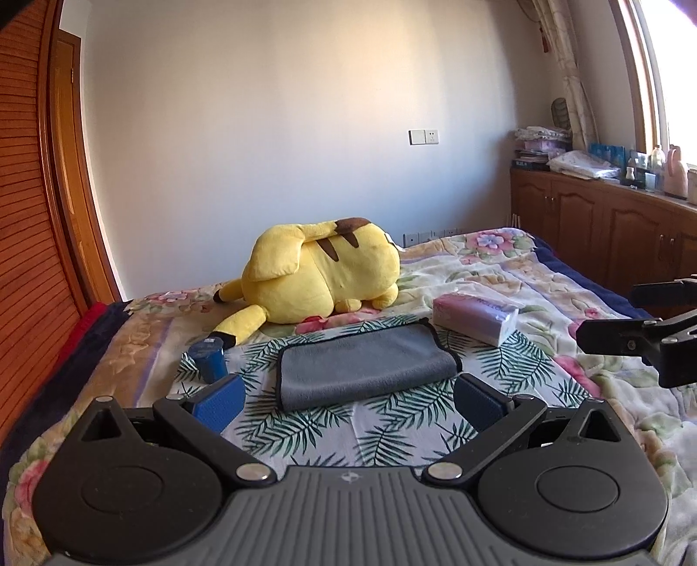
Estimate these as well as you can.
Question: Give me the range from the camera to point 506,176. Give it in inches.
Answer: 69.7 inches

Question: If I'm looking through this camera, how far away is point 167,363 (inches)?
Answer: 24.4 inches

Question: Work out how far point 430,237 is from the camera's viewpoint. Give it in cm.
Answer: 187.3 centimetres

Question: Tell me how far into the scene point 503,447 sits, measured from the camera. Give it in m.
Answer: 0.067 metres

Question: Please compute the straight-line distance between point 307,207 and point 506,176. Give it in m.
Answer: 1.250 metres

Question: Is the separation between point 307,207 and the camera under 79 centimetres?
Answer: no

